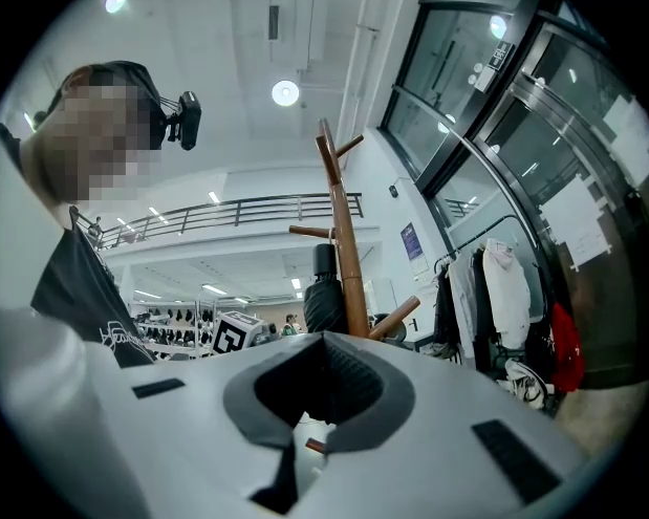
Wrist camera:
Point 236,221 appears at a camera distance of 2.76 m.
Point 186,174 is at a depth of 3.05 m.
Point 236,221 lies at a distance from point 268,198 of about 0.80 m.
Between point 268,198 and point 209,199, the greater distance from the camera belongs to point 209,199.
From the camera's viewpoint, the farther of point 187,188 and point 319,142 is point 187,188.
